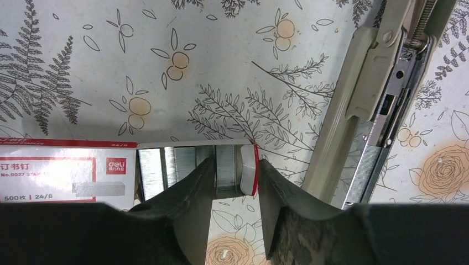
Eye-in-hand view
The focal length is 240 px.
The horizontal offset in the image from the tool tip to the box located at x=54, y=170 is 9.6 cm left.
